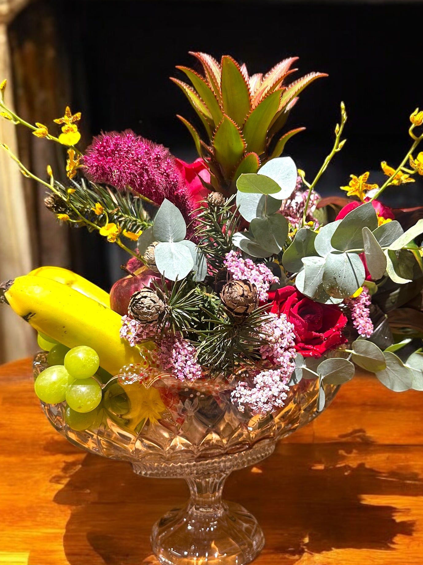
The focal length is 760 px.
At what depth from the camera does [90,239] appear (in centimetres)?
205

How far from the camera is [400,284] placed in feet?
2.16

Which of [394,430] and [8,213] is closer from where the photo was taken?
[394,430]

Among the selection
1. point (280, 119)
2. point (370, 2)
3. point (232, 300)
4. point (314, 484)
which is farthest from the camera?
point (370, 2)

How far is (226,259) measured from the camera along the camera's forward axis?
580 millimetres

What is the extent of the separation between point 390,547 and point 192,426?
0.23 meters

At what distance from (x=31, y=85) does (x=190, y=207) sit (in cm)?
142

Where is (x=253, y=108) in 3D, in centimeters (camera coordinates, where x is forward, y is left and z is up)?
(66, -4, 15)

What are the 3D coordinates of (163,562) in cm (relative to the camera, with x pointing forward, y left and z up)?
(67, 4, -25)

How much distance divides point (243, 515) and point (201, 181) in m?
0.32

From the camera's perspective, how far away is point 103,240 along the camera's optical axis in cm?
206

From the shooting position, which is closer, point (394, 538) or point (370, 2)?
point (394, 538)

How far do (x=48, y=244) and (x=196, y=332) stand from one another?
150 cm

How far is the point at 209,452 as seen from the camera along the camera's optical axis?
0.62m

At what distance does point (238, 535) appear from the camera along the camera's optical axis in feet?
2.28

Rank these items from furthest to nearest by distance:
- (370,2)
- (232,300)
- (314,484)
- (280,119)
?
(370,2) > (314,484) > (280,119) > (232,300)

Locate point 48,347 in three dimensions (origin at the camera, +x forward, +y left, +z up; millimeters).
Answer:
(673, 145, -57)

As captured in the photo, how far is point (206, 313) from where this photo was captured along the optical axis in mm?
571

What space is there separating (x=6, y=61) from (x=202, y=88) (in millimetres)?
1358

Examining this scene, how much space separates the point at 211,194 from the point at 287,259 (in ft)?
0.27

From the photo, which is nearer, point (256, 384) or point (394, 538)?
point (256, 384)

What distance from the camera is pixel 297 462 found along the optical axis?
0.84m

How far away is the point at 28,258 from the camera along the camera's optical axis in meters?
1.99
